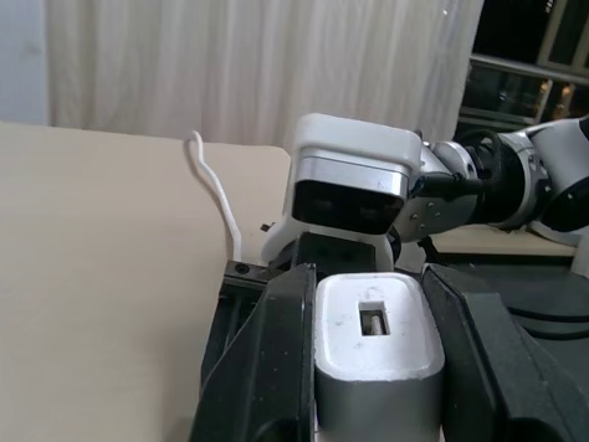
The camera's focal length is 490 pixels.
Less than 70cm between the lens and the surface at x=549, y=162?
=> yes
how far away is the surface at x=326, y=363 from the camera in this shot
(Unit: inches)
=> 3.1in
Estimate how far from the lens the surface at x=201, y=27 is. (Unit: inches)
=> 53.7in
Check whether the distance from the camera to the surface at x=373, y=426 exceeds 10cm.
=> no
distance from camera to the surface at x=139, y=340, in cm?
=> 26.3cm
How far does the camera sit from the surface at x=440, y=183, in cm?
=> 24.9cm
